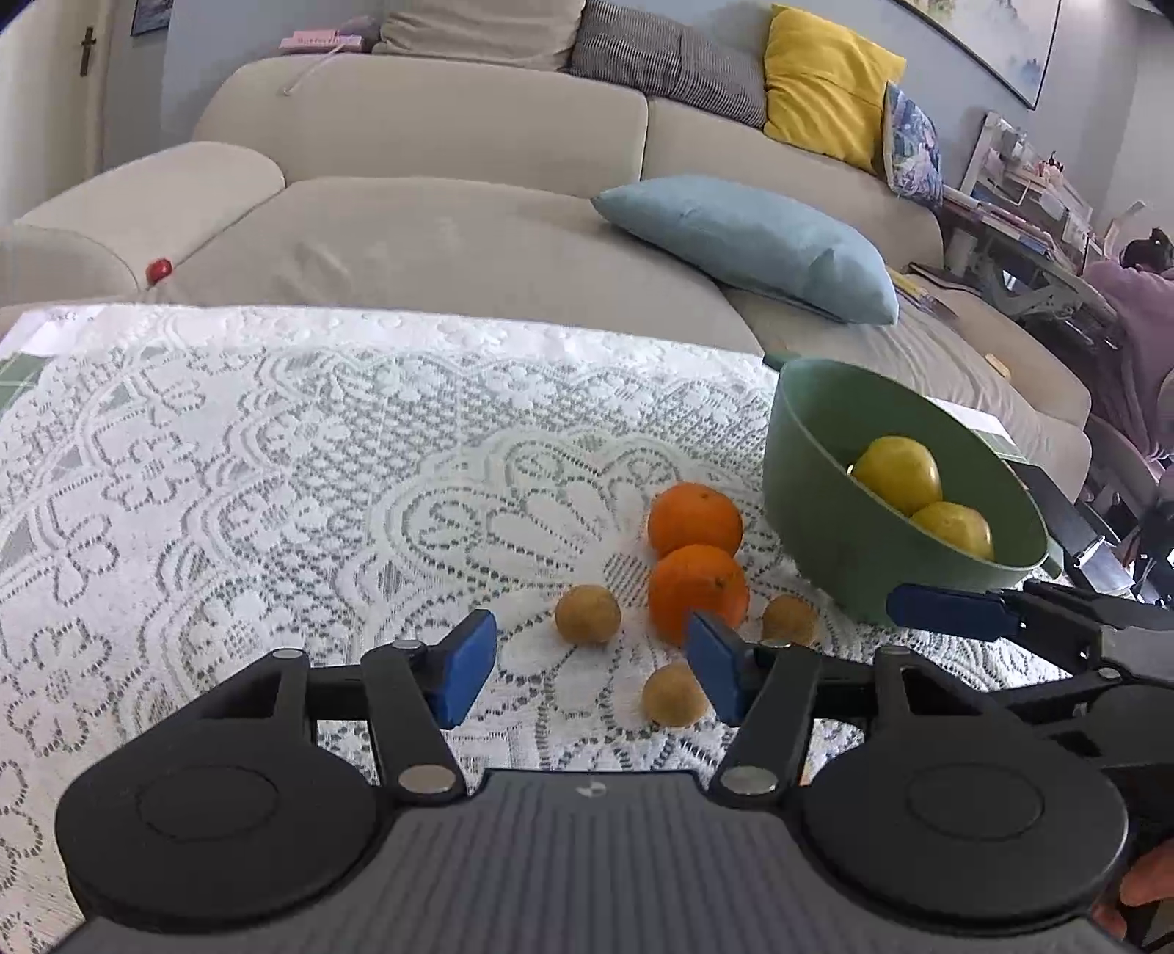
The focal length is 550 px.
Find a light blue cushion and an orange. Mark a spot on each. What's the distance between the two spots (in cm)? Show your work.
Light blue cushion: pixel (764, 243), depth ~ 65.5 cm
Orange: pixel (698, 574), depth ~ 22.5 cm
Difference in the image plane ~ 41.2 cm
Depth difference = 65.5 - 22.5 = 43.0 cm
Total distance = sqrt(difference in the image plane**2 + depth difference**2) = sqrt(41.2**2 + 43.0**2) = 59.6 cm
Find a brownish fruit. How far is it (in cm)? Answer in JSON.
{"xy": [674, 700], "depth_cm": 19.5}
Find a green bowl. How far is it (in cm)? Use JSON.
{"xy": [845, 538], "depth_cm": 23.9}
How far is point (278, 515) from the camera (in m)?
0.239
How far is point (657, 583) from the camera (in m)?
0.231
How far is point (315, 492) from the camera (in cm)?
25.8
